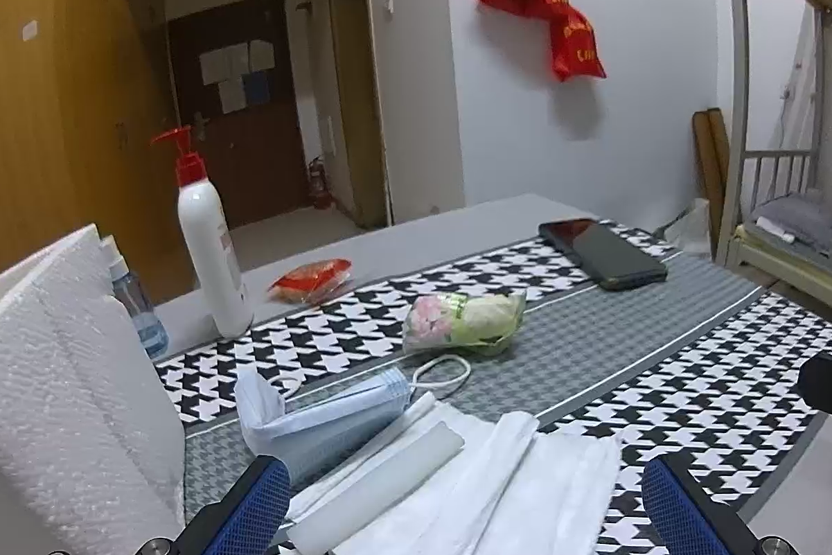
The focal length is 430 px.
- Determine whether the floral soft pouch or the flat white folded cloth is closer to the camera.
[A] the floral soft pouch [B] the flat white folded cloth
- B
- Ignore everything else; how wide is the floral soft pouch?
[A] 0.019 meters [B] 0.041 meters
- B
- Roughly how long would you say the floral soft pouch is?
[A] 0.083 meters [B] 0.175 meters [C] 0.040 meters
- A
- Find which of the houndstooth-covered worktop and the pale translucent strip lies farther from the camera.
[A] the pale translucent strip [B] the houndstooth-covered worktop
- B
